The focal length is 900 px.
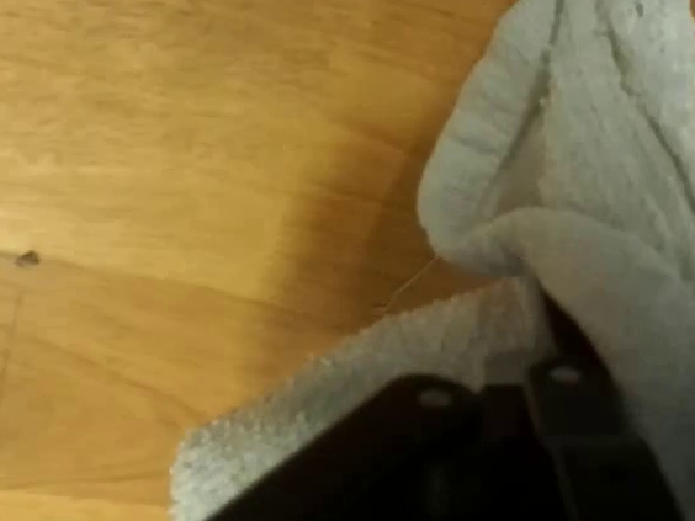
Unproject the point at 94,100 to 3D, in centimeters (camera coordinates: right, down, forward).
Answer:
(-6.6, -4.3, 24.8)

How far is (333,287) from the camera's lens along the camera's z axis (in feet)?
0.924

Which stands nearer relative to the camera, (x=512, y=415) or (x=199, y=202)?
(x=512, y=415)

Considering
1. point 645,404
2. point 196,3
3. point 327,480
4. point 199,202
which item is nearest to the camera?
point 327,480

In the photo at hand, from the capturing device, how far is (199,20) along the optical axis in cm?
24.3

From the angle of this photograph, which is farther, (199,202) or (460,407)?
(199,202)

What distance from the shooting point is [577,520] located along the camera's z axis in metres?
0.089

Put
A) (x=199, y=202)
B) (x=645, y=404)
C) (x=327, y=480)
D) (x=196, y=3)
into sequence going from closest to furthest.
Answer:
(x=327, y=480) → (x=645, y=404) → (x=196, y=3) → (x=199, y=202)

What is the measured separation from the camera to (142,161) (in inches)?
10.10

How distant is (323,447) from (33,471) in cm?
20.4

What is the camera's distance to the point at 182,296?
275 millimetres

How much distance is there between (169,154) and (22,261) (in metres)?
0.050

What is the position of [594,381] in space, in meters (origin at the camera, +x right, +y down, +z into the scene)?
(0.035, 0.017, 0.124)

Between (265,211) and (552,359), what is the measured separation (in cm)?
15.1

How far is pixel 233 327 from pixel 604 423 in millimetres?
181

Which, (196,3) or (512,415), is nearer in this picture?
(512,415)

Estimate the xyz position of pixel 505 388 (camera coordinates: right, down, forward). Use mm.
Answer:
(23, 19, 131)

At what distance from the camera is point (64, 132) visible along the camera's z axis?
0.250 meters

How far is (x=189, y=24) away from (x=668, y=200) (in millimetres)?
140

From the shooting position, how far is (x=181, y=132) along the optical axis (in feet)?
0.836

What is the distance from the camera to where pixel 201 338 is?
28.2 centimetres

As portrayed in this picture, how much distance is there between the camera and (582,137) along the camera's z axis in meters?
0.166

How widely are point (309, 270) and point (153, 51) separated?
78 millimetres
